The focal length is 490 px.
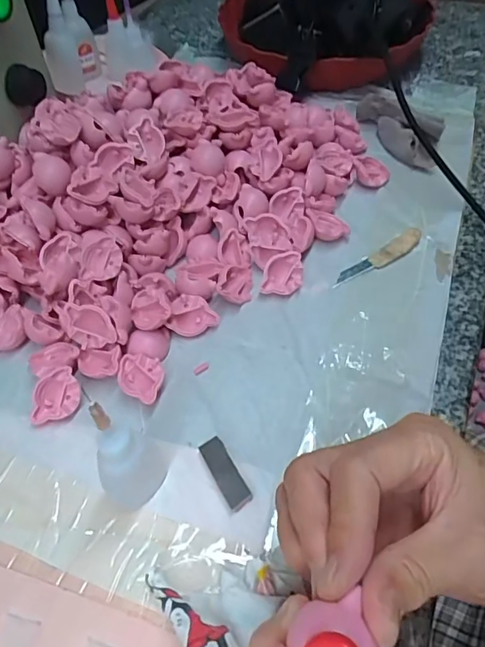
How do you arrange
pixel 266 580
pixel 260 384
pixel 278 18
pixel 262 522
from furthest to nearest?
pixel 278 18 > pixel 260 384 > pixel 262 522 > pixel 266 580

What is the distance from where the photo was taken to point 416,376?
323mm

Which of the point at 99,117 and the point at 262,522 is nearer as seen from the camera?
the point at 262,522

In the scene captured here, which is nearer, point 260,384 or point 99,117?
point 260,384

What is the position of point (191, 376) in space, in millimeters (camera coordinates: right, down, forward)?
(-34, 35, 326)

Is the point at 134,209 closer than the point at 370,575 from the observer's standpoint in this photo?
No

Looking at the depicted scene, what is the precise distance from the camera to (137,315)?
33.8 centimetres

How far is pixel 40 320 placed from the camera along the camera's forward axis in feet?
1.104

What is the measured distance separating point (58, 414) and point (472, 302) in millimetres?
299

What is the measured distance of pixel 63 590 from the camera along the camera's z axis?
25.4cm

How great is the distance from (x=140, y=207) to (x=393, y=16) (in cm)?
38.3

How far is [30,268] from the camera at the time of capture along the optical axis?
0.361 metres

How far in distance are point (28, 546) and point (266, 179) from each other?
308 millimetres

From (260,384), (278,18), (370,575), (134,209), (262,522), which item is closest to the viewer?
(370,575)

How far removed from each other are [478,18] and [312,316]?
0.595m

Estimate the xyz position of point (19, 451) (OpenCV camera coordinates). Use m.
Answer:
(-0.137, 0.078, 0.303)

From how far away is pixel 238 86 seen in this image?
469mm

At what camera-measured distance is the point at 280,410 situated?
309mm

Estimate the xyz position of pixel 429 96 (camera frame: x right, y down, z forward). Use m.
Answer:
(0.207, -0.251, 0.546)

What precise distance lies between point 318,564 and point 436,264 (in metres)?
0.273

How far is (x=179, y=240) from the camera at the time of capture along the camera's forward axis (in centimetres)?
39.1

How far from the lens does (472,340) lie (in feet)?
1.130
